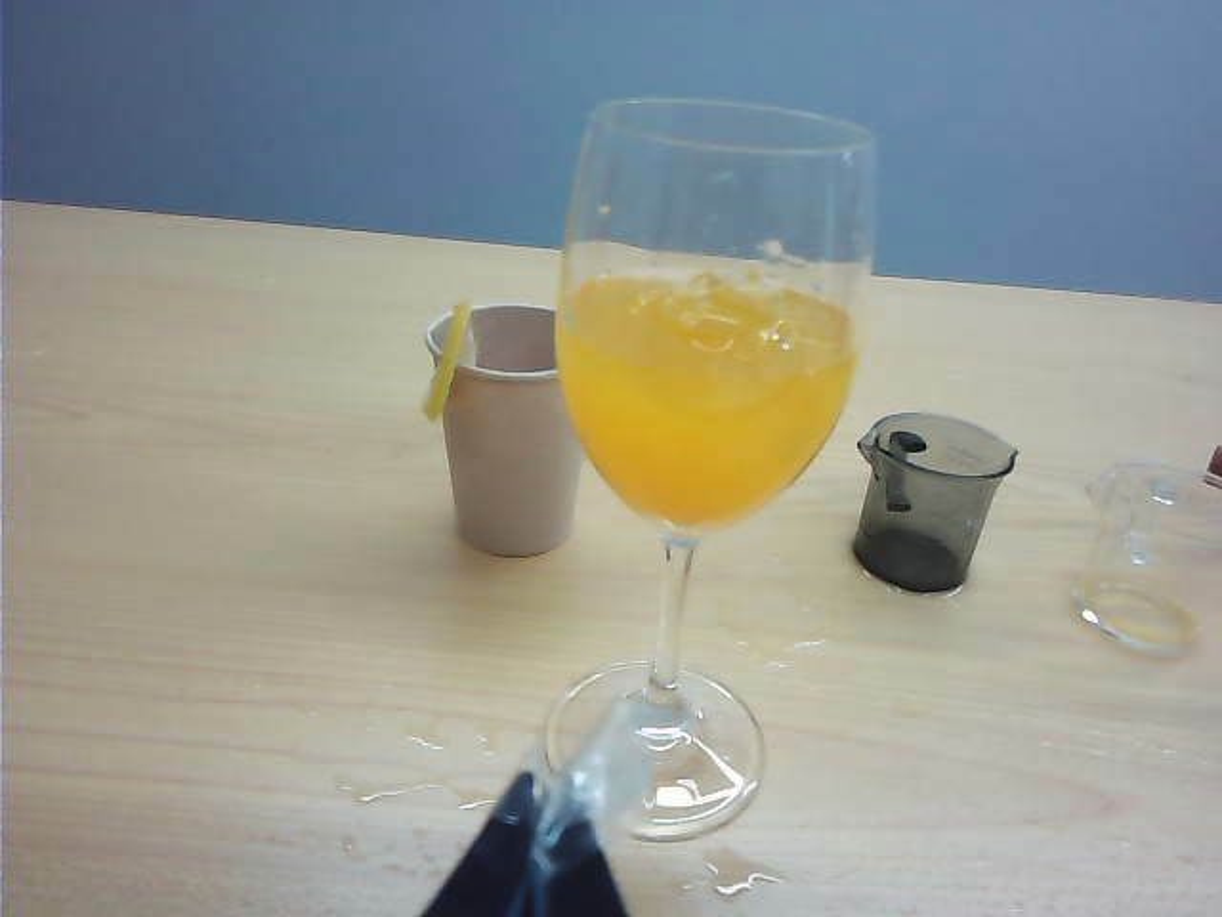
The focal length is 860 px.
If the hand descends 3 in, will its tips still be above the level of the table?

yes

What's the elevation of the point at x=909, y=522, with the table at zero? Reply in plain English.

It's 1.3 in up.

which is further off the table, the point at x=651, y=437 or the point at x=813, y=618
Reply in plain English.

The point at x=651, y=437 is higher.

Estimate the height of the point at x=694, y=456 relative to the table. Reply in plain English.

It's 5.1 in up.

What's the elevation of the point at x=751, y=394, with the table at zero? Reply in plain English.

It's 5.8 in up.

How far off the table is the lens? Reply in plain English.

It's 9.0 in up.

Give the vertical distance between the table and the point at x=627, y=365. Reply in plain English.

It's 6.0 in up.

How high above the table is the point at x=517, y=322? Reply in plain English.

Its height is 3.4 in.

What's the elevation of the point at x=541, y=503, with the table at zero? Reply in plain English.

It's 1.1 in up.

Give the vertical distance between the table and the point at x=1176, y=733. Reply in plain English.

It's 0.0 in up.

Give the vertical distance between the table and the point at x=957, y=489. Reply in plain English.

It's 2.2 in up.

